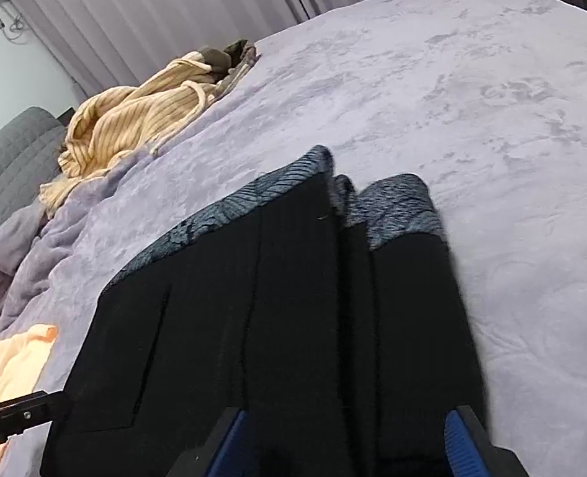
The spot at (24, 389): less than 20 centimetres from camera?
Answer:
nope
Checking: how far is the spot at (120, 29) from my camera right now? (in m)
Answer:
1.765 metres
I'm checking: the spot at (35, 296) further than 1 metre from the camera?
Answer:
nope
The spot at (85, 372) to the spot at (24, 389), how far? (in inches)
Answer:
12.0 inches
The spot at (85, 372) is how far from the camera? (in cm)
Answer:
24.6 centimetres
